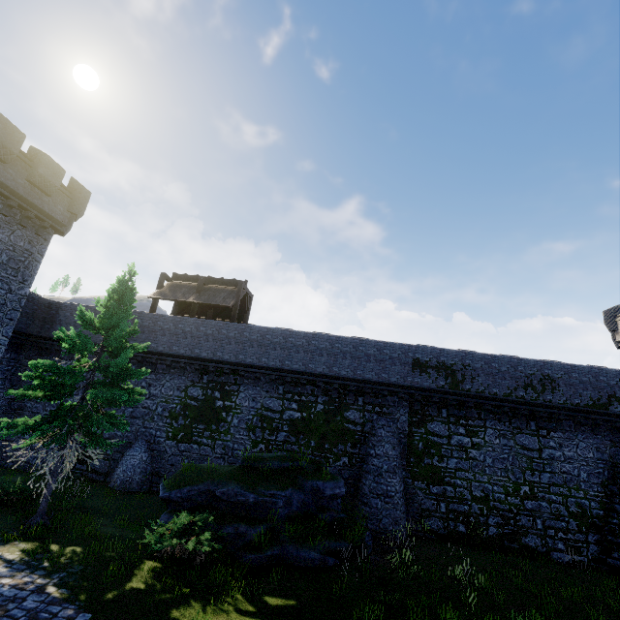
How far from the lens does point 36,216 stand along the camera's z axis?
691 inches

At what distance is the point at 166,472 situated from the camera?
18.6m

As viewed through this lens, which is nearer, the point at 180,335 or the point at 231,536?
the point at 231,536

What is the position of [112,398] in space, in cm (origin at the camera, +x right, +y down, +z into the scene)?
(-768, 345, 1208)

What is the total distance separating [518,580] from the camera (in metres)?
13.0

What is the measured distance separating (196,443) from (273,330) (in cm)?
830

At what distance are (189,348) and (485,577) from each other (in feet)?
61.1

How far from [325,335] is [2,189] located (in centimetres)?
1869

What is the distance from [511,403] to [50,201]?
2936 centimetres

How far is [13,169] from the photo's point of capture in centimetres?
1588

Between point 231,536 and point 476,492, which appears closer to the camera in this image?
point 231,536

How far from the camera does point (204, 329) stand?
20562mm

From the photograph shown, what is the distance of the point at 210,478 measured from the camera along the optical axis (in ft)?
44.5

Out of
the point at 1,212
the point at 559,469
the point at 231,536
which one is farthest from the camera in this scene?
the point at 559,469

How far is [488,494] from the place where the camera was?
56.4 feet

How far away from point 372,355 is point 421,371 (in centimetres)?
309

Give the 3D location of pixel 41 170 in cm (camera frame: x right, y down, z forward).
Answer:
(-1454, -757, 1677)

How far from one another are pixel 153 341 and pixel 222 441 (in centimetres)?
793

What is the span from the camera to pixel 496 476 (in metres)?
17.4

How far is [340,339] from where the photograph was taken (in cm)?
1977

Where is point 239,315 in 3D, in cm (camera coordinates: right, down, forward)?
(-562, 43, 2481)

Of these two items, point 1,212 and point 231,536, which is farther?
point 1,212

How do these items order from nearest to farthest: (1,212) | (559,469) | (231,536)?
(231,536) < (1,212) < (559,469)
